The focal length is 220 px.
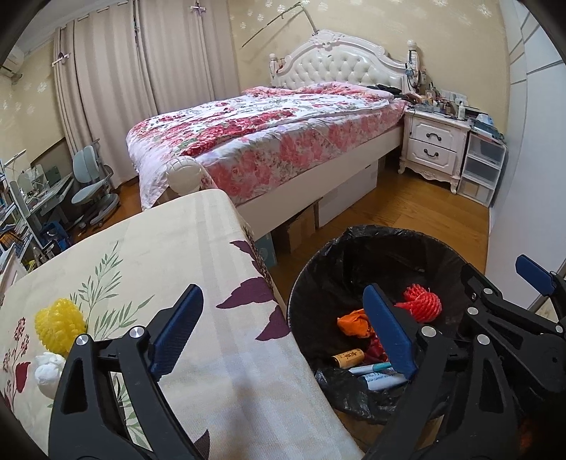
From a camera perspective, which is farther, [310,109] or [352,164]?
[352,164]

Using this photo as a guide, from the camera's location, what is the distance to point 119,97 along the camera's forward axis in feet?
5.457

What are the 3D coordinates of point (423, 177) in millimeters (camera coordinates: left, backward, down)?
(-1179, -1541, -434)

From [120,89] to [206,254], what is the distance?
2.852 m

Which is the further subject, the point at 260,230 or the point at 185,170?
the point at 260,230

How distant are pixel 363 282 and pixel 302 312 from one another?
14.2 centimetres

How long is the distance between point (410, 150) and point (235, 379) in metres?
1.821

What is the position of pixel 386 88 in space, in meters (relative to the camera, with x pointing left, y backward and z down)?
(-0.849, -1.391, -1.165)

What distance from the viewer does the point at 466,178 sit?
1201mm

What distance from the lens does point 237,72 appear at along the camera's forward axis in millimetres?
2588

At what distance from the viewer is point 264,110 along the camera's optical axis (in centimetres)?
90.1

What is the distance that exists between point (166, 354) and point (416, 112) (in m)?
1.780

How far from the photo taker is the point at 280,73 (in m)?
2.331

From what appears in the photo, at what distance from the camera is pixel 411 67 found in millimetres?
1246

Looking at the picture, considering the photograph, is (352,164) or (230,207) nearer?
(230,207)

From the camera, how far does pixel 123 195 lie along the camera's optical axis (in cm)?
208.2

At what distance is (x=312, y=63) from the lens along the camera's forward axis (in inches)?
75.51

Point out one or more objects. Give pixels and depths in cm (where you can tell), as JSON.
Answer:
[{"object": "tabletop", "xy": [177, 255], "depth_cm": 22.0}, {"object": "small tan tube", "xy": [348, 356], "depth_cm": 23.4}, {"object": "yellow spiky ball", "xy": [60, 326]}, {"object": "white wad", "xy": [48, 370]}]
